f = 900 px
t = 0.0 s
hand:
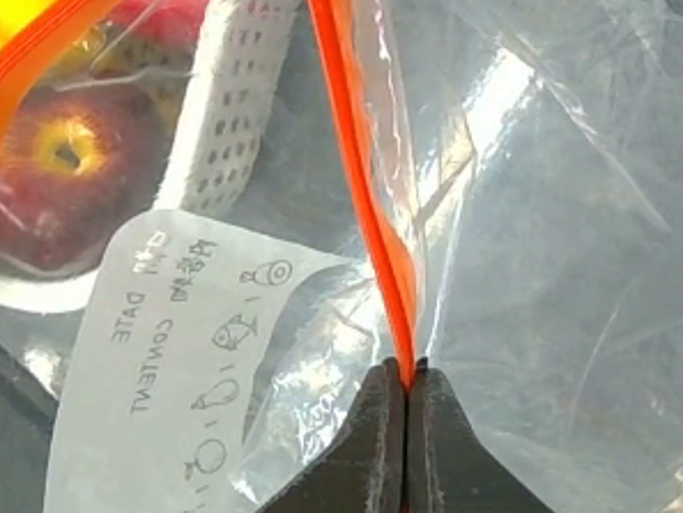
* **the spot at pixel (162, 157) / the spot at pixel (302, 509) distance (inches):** 9.9
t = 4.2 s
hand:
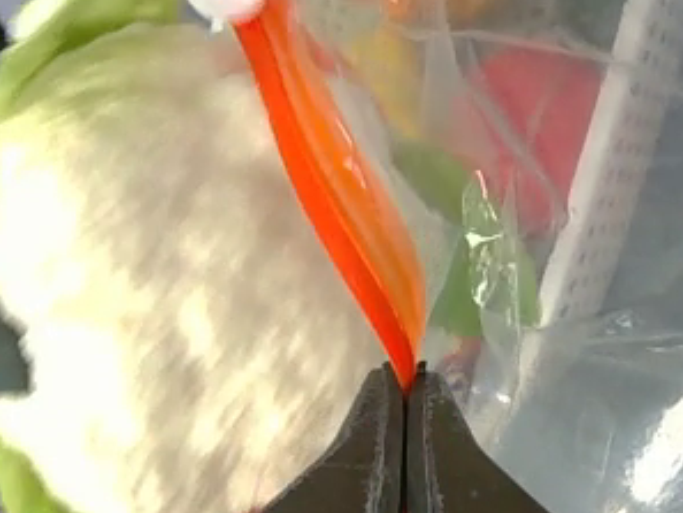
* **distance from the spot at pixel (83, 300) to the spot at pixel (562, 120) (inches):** 8.1
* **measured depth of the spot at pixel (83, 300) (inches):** 6.8
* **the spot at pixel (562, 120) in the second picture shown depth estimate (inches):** 12.7
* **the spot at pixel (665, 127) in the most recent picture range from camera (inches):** 14.0
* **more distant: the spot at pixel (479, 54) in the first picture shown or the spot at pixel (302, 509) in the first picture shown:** spot at pixel (479, 54) in the first picture shown
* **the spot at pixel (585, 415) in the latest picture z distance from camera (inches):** 14.6
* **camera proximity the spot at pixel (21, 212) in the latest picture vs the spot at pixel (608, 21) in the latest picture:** spot at pixel (21, 212) in the latest picture
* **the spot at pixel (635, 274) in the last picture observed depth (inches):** 14.3
